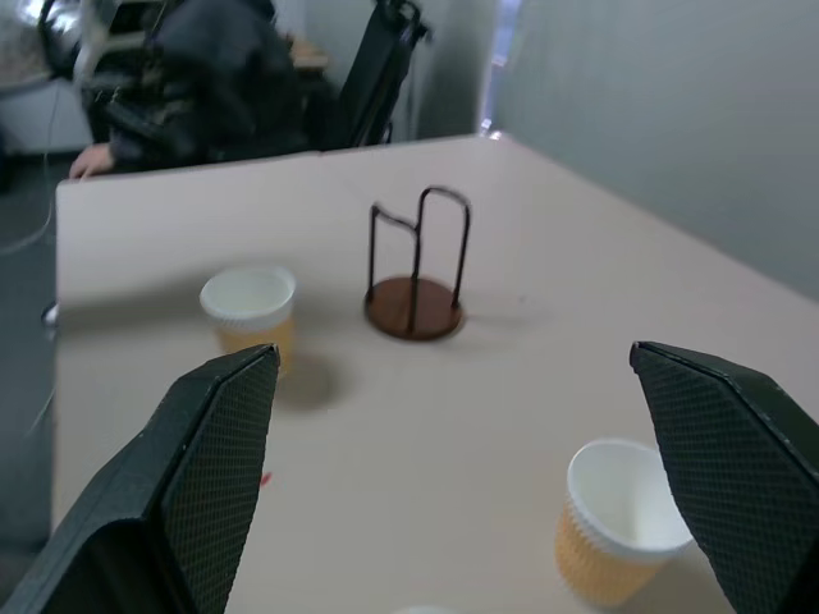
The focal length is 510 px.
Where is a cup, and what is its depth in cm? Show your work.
Position in the image: (623, 534)
Opposite edges: (584, 446), (639, 589)
Size in pixels = √((639 - 584)² + (589 - 446)²) = 153 px
Real size ≈ 8.4 cm
Depth = focal length · real size / size in pixels = 510 · 8.4 / 153 = 28.0 cm
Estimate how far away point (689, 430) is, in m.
0.084
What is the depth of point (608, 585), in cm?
28.6
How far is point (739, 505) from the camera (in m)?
0.072
